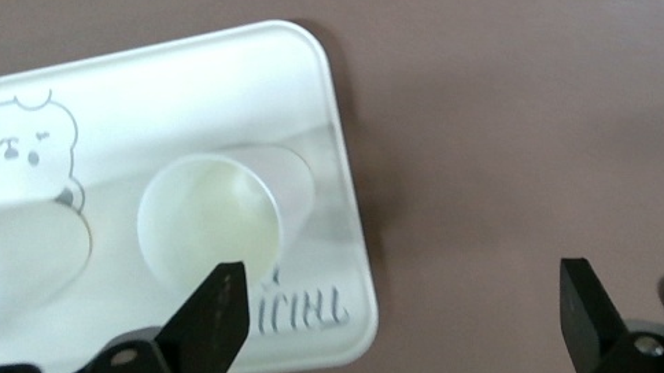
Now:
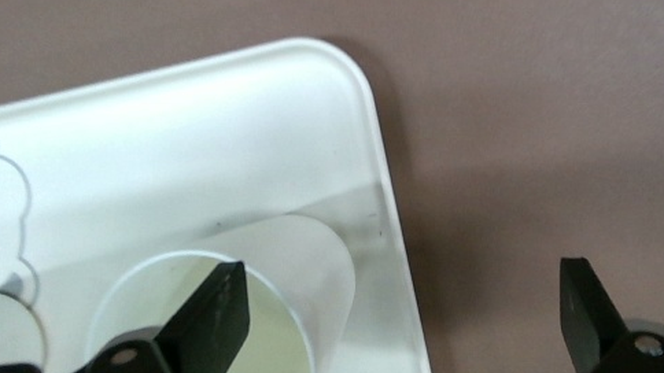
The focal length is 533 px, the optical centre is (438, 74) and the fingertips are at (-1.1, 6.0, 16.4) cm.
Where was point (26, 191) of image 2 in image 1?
[74, 128]
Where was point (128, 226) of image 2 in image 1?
[150, 153]
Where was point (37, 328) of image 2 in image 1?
[85, 227]
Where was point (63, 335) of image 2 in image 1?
[105, 233]
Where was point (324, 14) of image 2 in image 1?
[293, 2]
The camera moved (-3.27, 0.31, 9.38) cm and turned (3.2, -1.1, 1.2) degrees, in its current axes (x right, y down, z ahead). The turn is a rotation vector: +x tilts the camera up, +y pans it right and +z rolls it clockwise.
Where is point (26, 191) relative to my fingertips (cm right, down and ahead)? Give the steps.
Match in image 1: (74, 128)
Lens distortion: small
Without the rotation = (74, 128) rotated by (-3.2, 1.1, -1.2) degrees = (88, 165)
Disparity in x = 88 − 26 = 62 px
Pixels from centre = 88 − 438 = -350 px
Depth = (focal length × move right − pixels from centre × move ahead) / disparity = (533 × (-3.27) − (-350) × 9.38) / 62 = (-1742.91 − (-3283)) / 62 = 1540.09 / 62 = 24.8 cm
Right of the camera ≈ -19.4 cm
Down from the camera ≈ 5.5 cm
From the fingertips = (right, down, depth) − fingertips = (-19.4, 5.5, 24.8) − (-1.1, 6.0, 16.4) = (-18.3, -0.5, 8.4) cm
Between the fingers? no
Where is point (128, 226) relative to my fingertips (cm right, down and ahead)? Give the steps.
Match in image 1: (150, 153)
Lens distortion: small
Without the rotation = (150, 153) rotated by (-3.2, 1.1, -1.2) degrees = (162, 189)
Disparity in y = 189 − 226 = -37 px
Pixels from centre = 189 − 74 = 115 px
Depth = (focal length × move down − pixels from centre × move ahead) / disparity = (533 × 0.31 − 115 × 9.38) / (-37) = (165.23 − 1078.7) / (-37) = -913.47 / (-37) = 24.7 cm
Right of the camera ≈ -14.6 cm
Down from the camera ≈ 7.1 cm
From the fingertips = (right, down, depth) − fingertips = (-14.6, 7.1, 24.7) − (-1.1, 6.0, 16.4) = (-13.5, 1.1, 8.3) cm
Between the fingers? no
